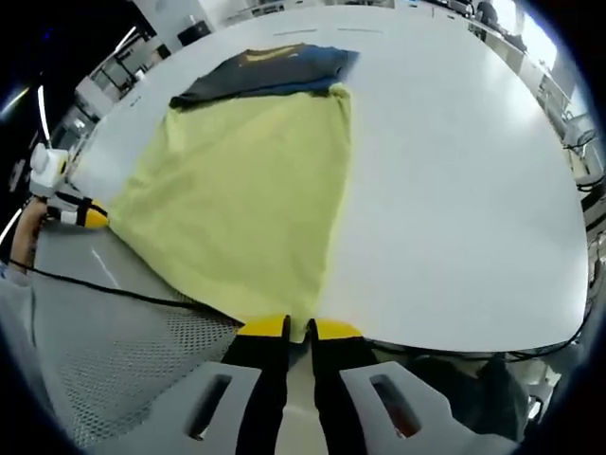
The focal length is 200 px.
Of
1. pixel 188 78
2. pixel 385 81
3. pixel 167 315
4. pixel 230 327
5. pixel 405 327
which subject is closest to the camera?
pixel 405 327

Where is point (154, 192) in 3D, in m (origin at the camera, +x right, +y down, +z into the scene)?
(-0.185, -0.046, 0.207)

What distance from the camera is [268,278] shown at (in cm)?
13.9

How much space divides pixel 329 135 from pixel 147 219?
0.758 ft

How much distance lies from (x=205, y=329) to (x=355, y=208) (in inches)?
6.03

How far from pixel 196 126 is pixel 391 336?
31.9cm

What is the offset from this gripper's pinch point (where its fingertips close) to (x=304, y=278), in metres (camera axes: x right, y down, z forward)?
(-0.008, -0.022, 0.005)

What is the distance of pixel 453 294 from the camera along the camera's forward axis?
0.104 m

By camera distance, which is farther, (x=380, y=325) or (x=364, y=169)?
(x=364, y=169)

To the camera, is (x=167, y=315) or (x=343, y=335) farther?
(x=167, y=315)

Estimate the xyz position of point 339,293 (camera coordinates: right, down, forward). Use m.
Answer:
(0.027, 0.043, 0.126)

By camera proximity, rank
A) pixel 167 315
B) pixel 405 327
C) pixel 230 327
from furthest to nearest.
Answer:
pixel 167 315, pixel 230 327, pixel 405 327

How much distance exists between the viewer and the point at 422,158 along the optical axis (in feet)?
0.465

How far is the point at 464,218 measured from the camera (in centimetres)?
11.7

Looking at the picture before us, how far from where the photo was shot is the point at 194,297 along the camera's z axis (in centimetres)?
14.5

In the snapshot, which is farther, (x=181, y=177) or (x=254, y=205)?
(x=181, y=177)

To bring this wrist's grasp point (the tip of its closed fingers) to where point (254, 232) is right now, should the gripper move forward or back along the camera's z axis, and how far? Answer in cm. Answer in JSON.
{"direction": "forward", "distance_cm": 2.6}

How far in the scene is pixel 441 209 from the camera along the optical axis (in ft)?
0.409

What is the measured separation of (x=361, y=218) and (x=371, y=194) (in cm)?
2.1

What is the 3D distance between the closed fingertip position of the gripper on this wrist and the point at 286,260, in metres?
0.041

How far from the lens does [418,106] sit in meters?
0.161

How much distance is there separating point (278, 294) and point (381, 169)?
0.407 feet

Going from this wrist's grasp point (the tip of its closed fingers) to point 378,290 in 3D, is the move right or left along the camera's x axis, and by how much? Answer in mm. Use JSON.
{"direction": "right", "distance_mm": 41}

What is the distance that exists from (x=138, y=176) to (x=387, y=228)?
0.344m

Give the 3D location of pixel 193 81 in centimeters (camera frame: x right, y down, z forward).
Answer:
(-25.0, -34.8, 33.3)

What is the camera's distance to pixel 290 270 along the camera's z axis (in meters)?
0.136

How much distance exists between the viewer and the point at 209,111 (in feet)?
0.775
